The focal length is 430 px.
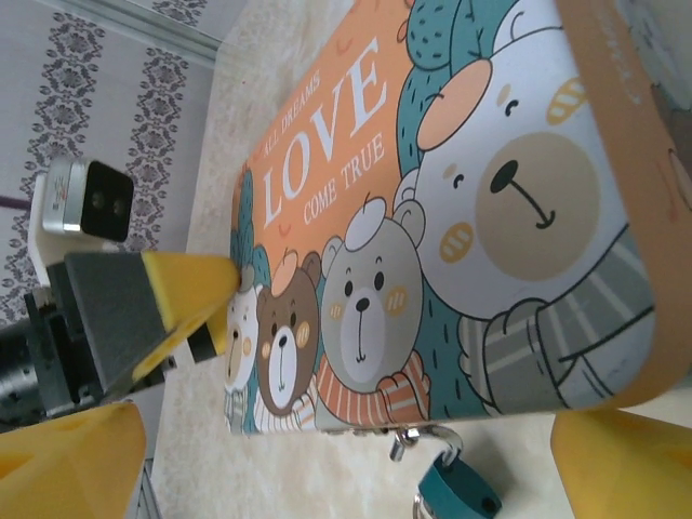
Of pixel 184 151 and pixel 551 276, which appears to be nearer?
pixel 551 276

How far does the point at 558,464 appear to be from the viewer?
0.305 feet

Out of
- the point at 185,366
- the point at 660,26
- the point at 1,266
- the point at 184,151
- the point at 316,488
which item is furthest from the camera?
the point at 184,151

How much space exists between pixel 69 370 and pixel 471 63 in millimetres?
190

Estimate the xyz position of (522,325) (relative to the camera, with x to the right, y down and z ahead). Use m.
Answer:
(0.028, 0.010, 0.068)

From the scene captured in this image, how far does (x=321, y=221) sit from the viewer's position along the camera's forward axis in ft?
0.431

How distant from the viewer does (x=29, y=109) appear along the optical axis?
638mm

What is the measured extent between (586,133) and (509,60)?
0.077 feet

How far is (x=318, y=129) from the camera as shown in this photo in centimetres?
14.2

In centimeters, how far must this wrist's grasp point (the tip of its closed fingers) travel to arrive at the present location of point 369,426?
0.8

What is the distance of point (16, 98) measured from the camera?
63.0 centimetres

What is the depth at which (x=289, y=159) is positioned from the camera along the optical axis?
160mm

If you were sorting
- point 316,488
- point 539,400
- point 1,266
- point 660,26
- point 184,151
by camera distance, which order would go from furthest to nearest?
point 184,151 > point 1,266 > point 316,488 > point 660,26 > point 539,400

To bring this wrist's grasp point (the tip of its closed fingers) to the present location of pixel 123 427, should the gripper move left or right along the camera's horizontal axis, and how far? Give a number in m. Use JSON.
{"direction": "left", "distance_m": 0.046}

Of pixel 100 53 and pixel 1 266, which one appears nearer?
pixel 1 266

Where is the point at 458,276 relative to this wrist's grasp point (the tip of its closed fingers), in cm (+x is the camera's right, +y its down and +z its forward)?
(2.1, -3.3, -1.2)

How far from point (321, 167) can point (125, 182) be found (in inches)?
6.70

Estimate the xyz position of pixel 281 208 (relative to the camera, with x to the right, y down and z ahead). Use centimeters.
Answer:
(-2.4, -2.1, 16.0)

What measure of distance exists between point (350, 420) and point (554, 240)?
65mm

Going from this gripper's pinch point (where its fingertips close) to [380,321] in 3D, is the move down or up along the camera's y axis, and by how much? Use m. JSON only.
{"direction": "up", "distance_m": 0.022}

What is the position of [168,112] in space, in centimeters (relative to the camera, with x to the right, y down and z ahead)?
(-31.2, -26.5, 74.0)

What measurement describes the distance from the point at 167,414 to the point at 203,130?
0.489 meters

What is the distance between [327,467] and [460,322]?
0.197 m

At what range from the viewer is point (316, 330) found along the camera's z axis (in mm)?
125

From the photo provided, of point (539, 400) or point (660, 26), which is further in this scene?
point (660, 26)

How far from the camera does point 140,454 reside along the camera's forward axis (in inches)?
3.64

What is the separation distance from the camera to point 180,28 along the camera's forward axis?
0.722 m
